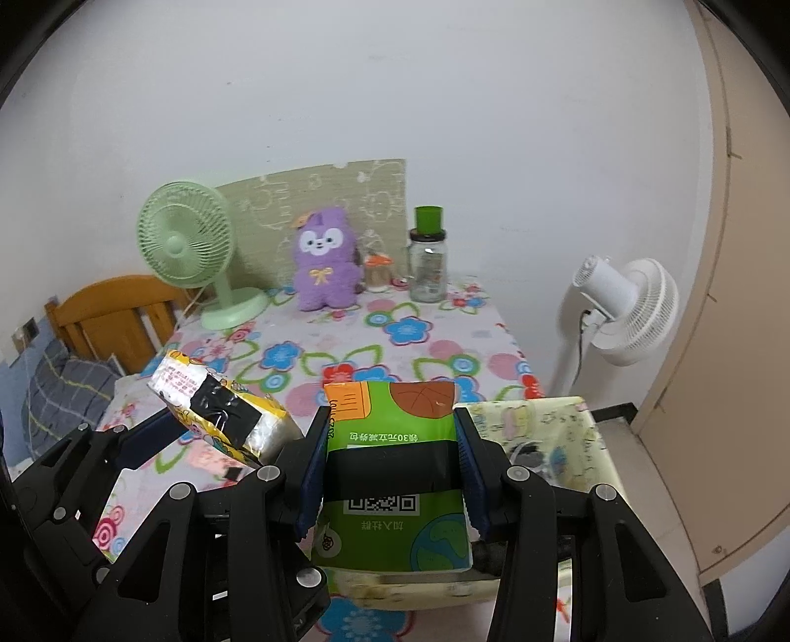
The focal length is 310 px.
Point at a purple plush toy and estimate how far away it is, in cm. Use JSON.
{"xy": [326, 262], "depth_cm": 57.5}
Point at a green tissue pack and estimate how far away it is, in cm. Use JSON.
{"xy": [390, 435], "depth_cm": 9.9}
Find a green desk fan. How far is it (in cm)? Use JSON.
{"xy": [185, 247], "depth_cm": 42.7}
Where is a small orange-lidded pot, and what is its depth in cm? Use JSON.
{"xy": [378, 272], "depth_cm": 63.1}
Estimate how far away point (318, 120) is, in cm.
51.1
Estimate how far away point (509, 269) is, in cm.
71.5
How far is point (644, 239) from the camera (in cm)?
64.2
